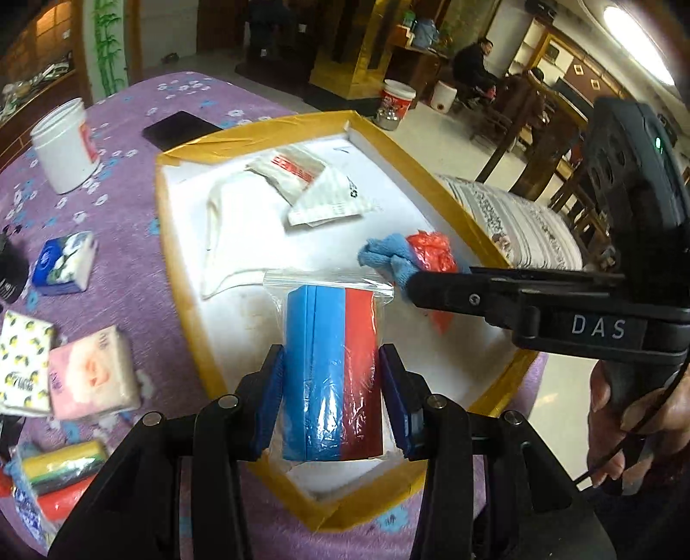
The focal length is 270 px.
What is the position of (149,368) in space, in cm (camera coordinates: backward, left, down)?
(-14.6, 12.6, 5.9)

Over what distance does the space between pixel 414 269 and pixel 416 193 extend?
16.1 centimetres

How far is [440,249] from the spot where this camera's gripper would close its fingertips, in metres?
0.079

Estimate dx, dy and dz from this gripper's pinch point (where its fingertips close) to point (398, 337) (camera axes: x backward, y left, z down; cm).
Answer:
(-5.8, -4.9, 0.5)

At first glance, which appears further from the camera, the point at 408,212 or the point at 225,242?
the point at 408,212

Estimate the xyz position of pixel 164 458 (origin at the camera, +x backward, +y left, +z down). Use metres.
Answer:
(-0.050, 0.045, 0.048)

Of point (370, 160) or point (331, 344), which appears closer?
point (331, 344)

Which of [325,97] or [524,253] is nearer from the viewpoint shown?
[524,253]

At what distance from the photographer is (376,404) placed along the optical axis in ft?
0.320

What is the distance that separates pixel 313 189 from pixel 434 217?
0.408 ft

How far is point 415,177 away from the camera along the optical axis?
247mm

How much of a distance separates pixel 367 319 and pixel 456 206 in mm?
167

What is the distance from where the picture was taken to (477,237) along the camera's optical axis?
0.692 feet

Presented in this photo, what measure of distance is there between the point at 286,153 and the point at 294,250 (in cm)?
10.2

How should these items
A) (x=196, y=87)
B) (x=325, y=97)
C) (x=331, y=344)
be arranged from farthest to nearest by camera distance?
(x=325, y=97) > (x=196, y=87) > (x=331, y=344)

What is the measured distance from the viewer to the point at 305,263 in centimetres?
20.5

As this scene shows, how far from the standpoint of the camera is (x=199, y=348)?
5.02 inches

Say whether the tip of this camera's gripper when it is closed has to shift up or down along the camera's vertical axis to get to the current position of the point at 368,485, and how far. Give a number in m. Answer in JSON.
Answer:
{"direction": "down", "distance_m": 0.088}

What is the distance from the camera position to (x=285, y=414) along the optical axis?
0.310ft

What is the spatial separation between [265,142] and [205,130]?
109mm

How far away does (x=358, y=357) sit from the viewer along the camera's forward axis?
0.344 feet

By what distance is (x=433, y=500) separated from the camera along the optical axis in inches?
1.58

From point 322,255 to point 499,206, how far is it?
643mm

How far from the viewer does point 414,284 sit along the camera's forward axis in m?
0.122

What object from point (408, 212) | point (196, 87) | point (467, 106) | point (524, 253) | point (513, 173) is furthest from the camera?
point (467, 106)

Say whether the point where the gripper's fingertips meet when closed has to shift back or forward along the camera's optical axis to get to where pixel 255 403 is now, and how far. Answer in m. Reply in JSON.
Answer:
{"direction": "back", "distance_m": 0.057}

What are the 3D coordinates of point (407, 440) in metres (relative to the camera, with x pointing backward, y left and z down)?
(-0.065, -0.022, 0.046)
